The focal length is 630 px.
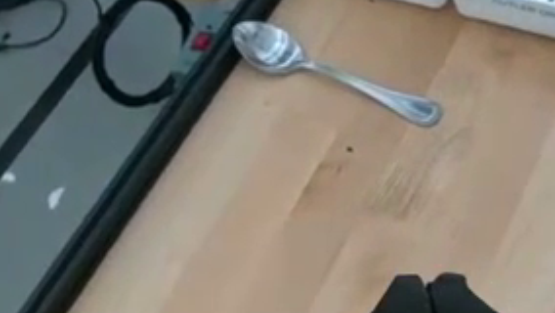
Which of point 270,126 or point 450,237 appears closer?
point 450,237

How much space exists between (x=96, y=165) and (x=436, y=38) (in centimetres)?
138.1

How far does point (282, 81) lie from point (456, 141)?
5.87 inches

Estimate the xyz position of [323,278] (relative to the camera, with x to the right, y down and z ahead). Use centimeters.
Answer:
(3.1, 8.1, 41.4)

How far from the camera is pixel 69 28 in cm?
202.8

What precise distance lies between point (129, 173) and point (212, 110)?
7.9 centimetres

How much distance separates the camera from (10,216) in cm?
174.2

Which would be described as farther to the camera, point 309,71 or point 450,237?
point 309,71

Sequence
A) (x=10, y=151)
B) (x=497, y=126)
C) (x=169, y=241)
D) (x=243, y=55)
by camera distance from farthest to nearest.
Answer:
(x=10, y=151) → (x=243, y=55) → (x=169, y=241) → (x=497, y=126)

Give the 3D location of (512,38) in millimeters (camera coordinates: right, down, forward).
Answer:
(176, -88, 458)

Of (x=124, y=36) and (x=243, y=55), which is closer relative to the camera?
(x=243, y=55)

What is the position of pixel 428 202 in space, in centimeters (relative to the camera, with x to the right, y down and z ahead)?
(10.2, 3.1, 41.5)

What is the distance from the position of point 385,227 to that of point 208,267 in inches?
4.99

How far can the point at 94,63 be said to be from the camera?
1.53 m

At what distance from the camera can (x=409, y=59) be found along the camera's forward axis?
0.48m

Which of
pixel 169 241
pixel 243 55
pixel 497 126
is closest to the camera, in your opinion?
pixel 497 126

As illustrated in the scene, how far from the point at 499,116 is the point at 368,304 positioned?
0.16 m

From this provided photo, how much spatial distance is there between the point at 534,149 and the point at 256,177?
0.648ft

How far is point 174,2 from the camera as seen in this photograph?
1.62 meters

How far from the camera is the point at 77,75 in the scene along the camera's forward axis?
75.58 inches

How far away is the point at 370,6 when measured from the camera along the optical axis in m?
0.52

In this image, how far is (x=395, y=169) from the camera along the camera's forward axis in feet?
1.43

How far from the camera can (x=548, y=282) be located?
362 millimetres
